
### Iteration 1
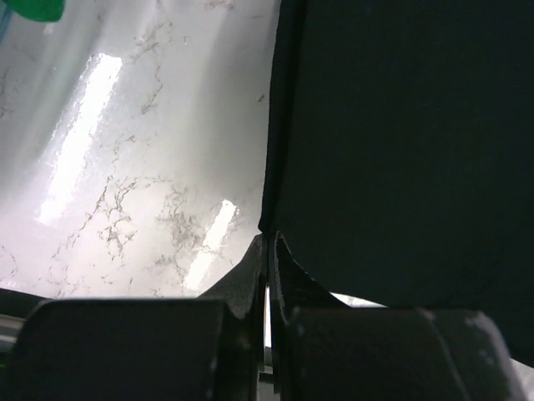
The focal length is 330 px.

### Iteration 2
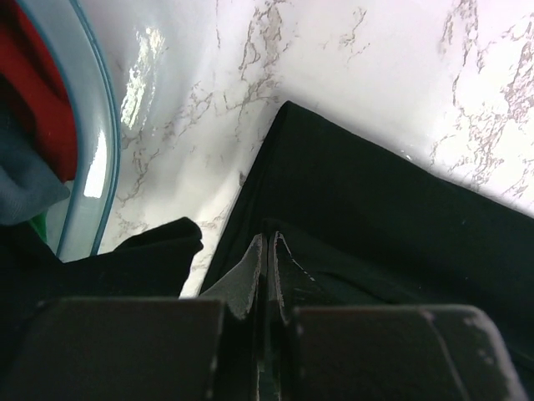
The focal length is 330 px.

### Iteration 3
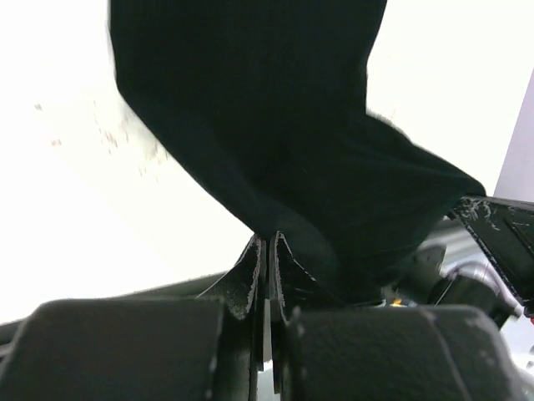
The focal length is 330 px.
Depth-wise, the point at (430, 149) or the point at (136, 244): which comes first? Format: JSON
{"value": "point at (136, 244)"}
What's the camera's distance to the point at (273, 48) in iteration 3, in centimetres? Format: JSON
{"value_cm": 27.3}
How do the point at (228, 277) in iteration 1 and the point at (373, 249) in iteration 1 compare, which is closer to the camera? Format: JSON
{"value": "point at (228, 277) in iteration 1"}
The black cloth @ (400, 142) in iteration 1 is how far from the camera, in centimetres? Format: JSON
{"value_cm": 24.1}
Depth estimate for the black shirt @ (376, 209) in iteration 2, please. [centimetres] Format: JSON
{"value_cm": 21.8}
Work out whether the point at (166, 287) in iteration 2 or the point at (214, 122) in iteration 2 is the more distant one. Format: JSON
{"value": "point at (214, 122) in iteration 2"}
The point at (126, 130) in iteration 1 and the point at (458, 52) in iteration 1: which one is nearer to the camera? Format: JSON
{"value": "point at (126, 130) in iteration 1"}
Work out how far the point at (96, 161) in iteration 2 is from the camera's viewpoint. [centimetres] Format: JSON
{"value_cm": 10.3}
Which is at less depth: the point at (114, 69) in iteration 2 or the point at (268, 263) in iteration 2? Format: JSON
{"value": "point at (268, 263) in iteration 2"}
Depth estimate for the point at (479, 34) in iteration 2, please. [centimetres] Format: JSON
{"value_cm": 17.9}
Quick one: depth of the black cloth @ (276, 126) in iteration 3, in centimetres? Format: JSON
{"value_cm": 30.2}
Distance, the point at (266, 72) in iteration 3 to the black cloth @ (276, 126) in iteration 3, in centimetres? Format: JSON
{"value_cm": 4.8}
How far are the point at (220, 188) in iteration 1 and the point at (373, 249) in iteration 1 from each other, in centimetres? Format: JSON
{"value_cm": 13.2}
